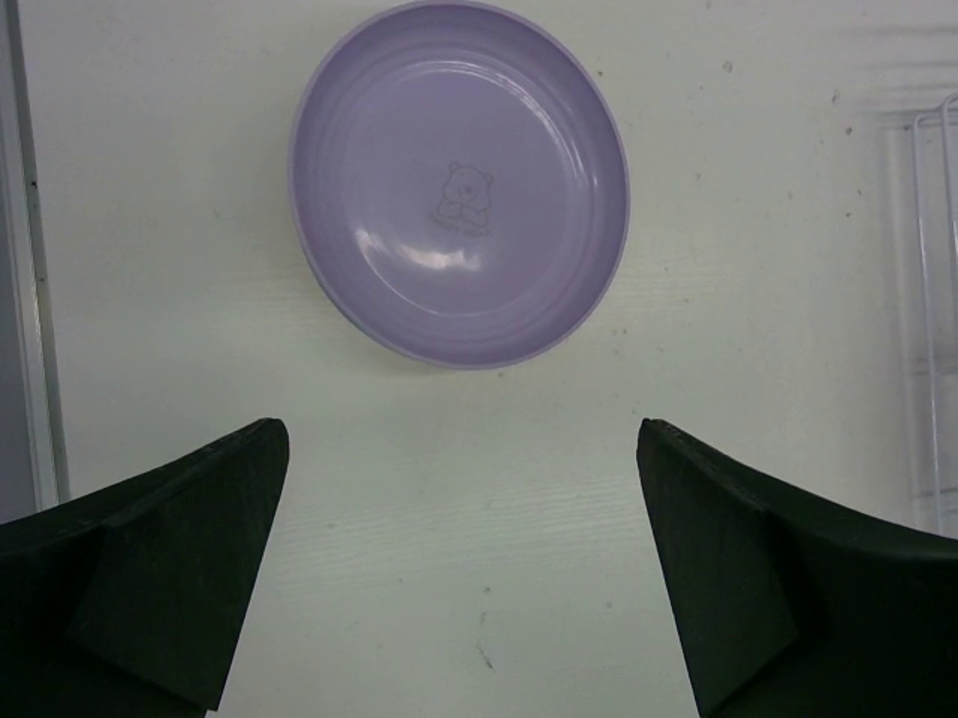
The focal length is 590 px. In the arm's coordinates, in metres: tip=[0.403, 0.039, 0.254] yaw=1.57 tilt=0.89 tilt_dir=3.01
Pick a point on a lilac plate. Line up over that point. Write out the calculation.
Lilac plate: pixel (461, 181)
Spot straight below the gripper: (417, 389)
Gap right in the picture ≈ 0.024 m
Gap up in the picture ≈ 0.123 m
Picture right, in the arm's axes = (cos(yaw), sin(yaw)) = (cos(1.57), sin(1.57)) = (0.001, 1.000)
Picture up, in the arm's axes = (-sin(yaw), cos(yaw)) = (-1.000, 0.001)
Move = gap right × picture right + gap up × picture up = 0.024 × (0.001, 1.000) + 0.123 × (-1.000, 0.001) = (-0.123, 0.024) m
Target = tip + move = (0.403, 0.039) + (-0.123, 0.024) = (0.280, 0.063) m
Length of the move = √((-0.123)² + 0.024²) = 0.125 m
Lined up already (within 0.02 m)? 0.125 ≥ 0.02, so no
